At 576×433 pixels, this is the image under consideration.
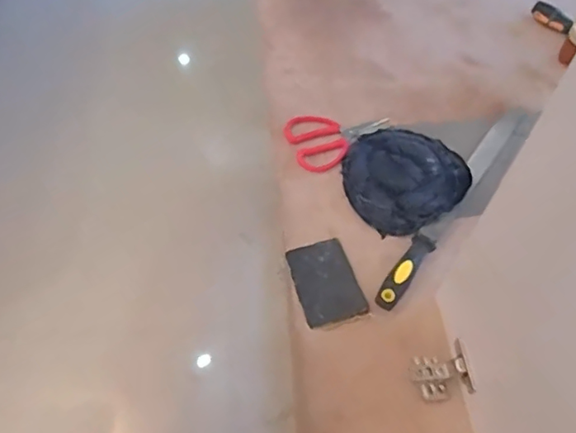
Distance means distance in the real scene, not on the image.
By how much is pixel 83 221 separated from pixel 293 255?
1060mm

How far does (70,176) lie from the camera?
5.377ft

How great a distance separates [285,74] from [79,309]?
983mm

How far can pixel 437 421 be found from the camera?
62.8cm

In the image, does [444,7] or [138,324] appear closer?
[444,7]

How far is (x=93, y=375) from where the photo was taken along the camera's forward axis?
4.714ft

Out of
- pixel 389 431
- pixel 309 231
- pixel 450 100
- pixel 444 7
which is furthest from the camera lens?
pixel 444 7

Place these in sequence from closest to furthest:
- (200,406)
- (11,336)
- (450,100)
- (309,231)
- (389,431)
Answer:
1. (389,431)
2. (309,231)
3. (450,100)
4. (200,406)
5. (11,336)

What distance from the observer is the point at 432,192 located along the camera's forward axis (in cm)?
77.0

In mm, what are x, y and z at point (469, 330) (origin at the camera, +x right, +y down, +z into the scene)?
(208, 130, 640)

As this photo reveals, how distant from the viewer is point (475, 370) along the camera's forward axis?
2.041 feet

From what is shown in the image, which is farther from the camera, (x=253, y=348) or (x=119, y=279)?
(x=119, y=279)

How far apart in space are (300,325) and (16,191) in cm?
125.6

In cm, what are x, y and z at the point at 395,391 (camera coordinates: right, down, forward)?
(12.2, 19.8, 63.6)

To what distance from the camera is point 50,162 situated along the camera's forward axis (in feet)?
5.54

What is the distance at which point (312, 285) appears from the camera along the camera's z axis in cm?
70.9

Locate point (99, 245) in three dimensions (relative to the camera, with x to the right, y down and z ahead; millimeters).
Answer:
(-537, 83, 1593)

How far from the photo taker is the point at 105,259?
62.42 inches

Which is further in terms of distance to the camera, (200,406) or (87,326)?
(87,326)

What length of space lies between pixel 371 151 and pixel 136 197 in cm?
99.8

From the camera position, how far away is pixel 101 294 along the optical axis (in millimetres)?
1544

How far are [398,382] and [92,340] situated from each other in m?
1.07

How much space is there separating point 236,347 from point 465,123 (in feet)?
2.76
